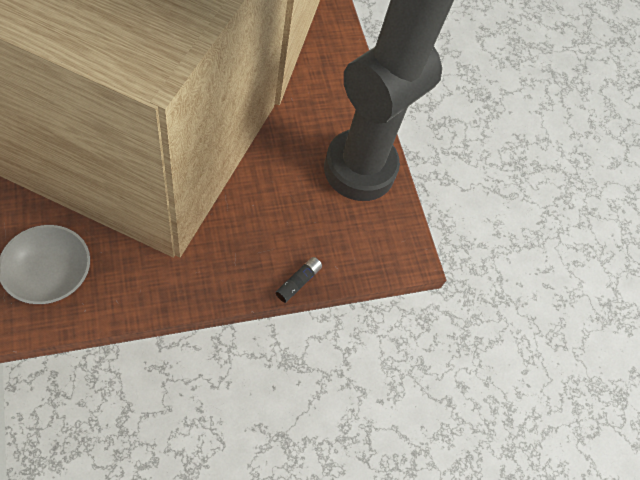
[INFO] the battery seen at [298, 279] depth: 804 millimetres
[INFO] the battery seen at [298, 279] ↔ the bowl seen at [44, 264] distance: 296 millimetres
[INFO] the surface at [395, 113] camera depth: 720 millimetres
[INFO] the surface at [134, 320] observed depth: 772 millimetres
[INFO] dist the surface at [114, 269] to the surface at [395, 113]: 373 millimetres
